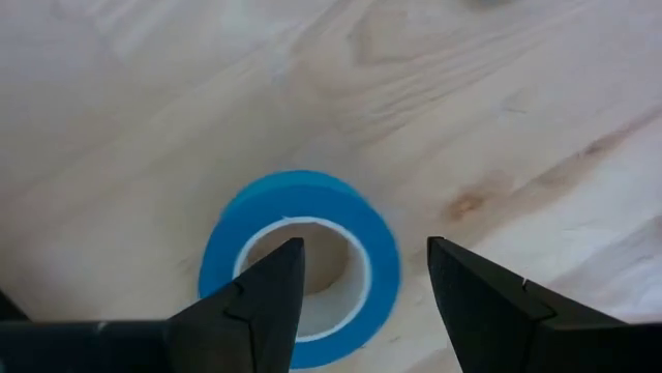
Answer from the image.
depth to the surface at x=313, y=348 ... 10.6 centimetres.
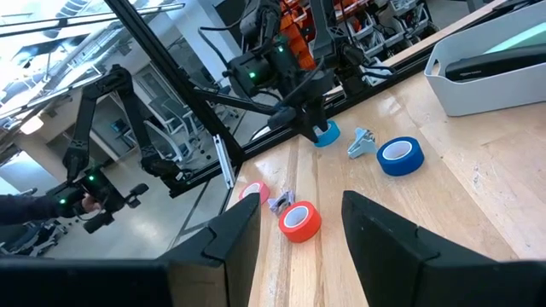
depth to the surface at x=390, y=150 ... 41.8 centimetres.
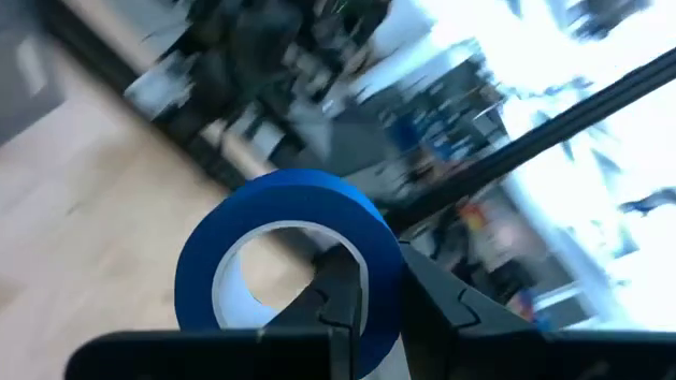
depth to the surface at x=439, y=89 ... 416.8 centimetres.
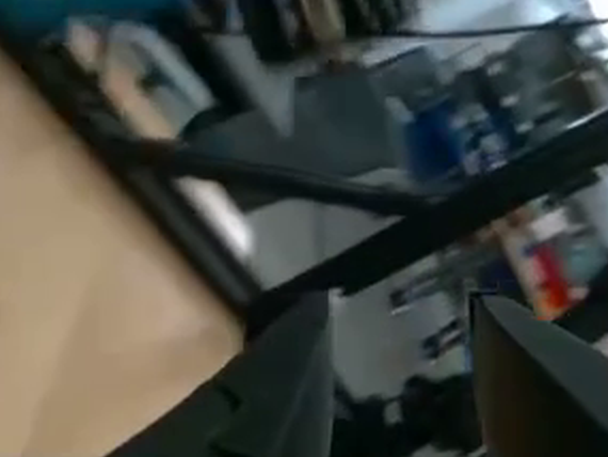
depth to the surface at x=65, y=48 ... 59.3 centimetres.
